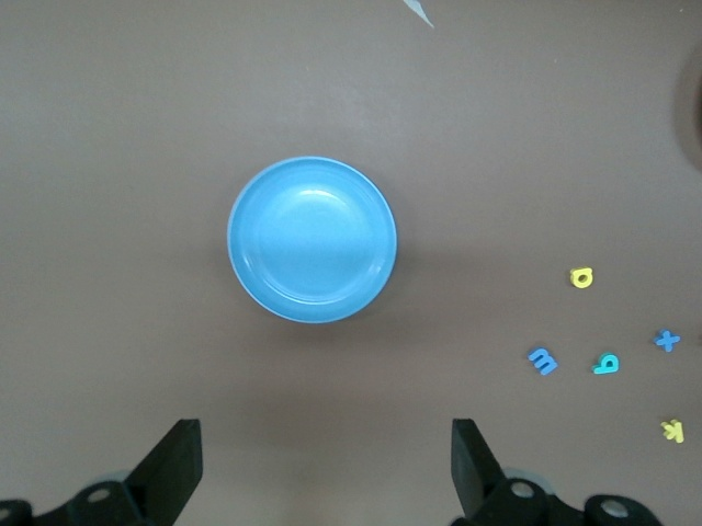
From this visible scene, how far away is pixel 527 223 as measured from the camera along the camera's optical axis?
1.698ft

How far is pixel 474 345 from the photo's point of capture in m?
0.55

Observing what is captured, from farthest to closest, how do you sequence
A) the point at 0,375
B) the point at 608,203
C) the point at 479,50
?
the point at 0,375 → the point at 608,203 → the point at 479,50

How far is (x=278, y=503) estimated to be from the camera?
60.1 cm

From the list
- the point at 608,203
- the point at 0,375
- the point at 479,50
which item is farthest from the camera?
the point at 0,375

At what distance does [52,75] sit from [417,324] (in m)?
0.52

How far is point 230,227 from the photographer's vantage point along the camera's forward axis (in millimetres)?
490

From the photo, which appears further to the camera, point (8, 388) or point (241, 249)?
point (8, 388)

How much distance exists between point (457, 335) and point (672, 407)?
12.57 inches

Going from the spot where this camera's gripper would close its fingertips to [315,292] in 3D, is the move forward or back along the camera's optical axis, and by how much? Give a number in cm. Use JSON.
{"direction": "forward", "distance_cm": 35.9}

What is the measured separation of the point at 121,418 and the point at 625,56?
769 millimetres

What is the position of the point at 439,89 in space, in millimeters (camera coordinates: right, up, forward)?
(97, 204, 483)

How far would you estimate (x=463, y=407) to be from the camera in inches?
22.46

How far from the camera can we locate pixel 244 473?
589 millimetres

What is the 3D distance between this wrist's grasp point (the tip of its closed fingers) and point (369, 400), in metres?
0.42

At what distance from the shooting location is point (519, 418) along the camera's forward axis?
22.65 inches

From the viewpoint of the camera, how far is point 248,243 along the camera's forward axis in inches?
19.91

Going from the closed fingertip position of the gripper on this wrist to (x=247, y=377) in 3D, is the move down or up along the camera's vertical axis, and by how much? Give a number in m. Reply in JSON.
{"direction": "down", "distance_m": 0.082}

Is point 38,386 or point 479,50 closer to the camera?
point 479,50

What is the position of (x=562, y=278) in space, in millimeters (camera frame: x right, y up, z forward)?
(262, -14, 533)

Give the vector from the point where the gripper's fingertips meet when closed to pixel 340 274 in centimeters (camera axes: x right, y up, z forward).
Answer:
(-0.7, 5.4, 35.5)

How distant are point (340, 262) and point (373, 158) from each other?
0.425ft

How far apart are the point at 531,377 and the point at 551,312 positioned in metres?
0.09

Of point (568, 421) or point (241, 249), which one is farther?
point (568, 421)

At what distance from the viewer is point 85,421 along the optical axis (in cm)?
57.0

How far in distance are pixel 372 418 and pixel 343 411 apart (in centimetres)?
4.0

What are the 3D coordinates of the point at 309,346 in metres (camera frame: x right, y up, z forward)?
(-0.057, -0.102, 0.549)
